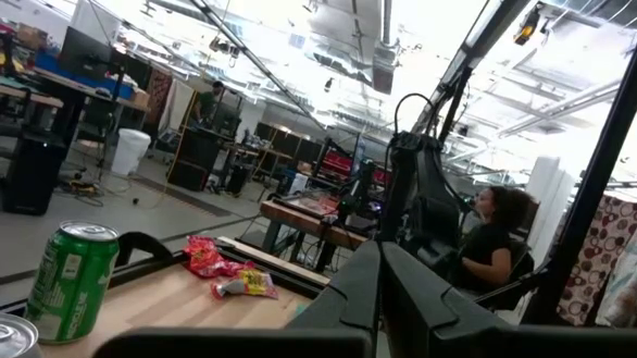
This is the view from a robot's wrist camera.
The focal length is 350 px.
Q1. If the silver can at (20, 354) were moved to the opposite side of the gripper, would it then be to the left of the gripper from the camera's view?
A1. No.

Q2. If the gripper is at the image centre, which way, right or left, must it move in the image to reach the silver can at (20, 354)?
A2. Left.

